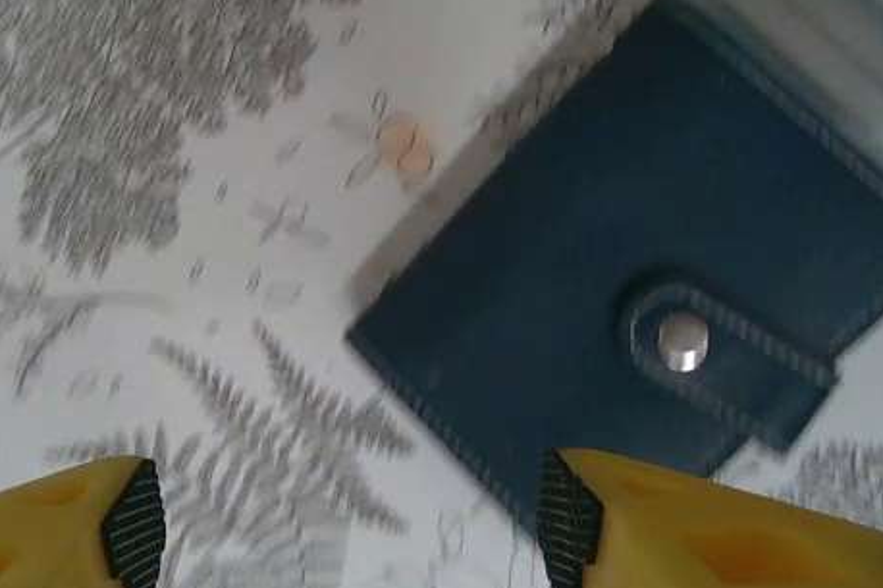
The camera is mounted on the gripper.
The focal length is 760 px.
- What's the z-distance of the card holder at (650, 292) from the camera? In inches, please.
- Around 6.0in
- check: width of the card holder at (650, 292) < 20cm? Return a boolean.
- True
